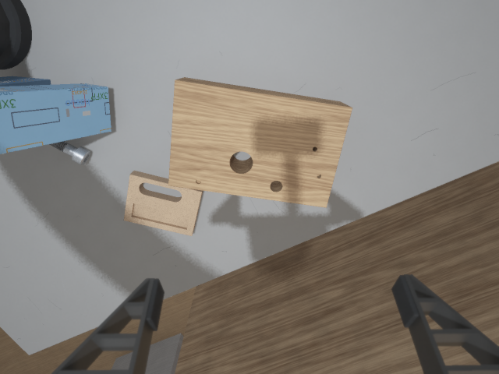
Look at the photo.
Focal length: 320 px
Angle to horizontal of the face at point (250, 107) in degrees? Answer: 0
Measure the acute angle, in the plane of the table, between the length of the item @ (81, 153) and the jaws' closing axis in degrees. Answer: 32
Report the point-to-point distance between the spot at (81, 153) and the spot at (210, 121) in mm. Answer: 161
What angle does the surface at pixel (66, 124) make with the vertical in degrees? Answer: 24
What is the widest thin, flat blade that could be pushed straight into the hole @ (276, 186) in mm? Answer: 13
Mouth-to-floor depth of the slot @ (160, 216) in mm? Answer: 5
